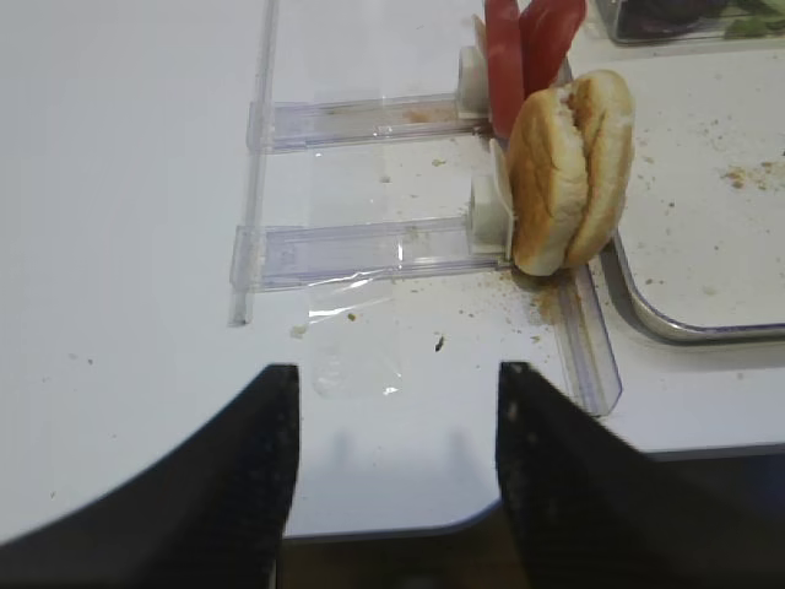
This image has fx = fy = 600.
Seen from the wrist camera, the tomato slices at (520, 48) is offset from the fingertips by 6.8 centimeters right.
Seen from the wrist camera, the bun halves at (568, 172) is offset from the fingertips by 7.3 centimeters right.
Seen from the wrist camera, the tray at (686, 324) is offset from the fingertips by 14.2 centimeters right.
According to the wrist camera, the tomato slices at (520, 48) sits relative to the claw's center line at 6.1 centimeters up.
